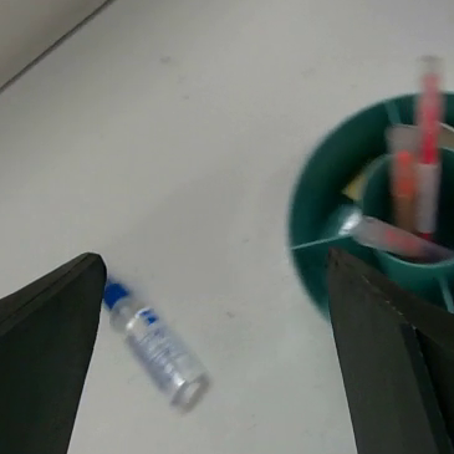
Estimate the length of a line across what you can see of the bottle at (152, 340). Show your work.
Physical span ~ 3.6 cm
Edges: (134, 355), (168, 328)
Span in pixels = sqrt((168 - 134)**2 + (355 - 328)**2) = 43 px
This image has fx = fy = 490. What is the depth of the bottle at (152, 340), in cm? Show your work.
Distance from the camera = focal length * physical span / span in pixels = 490 * 3.6 / 43 = 41.0 cm
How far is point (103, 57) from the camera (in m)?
0.518
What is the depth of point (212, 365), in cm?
37.0
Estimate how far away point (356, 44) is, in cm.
40.9
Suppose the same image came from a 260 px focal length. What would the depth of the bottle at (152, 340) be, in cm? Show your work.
Distance from the camera = focal length * physical span / span in pixels = 260 * 3.6 / 43 = 21.8 cm
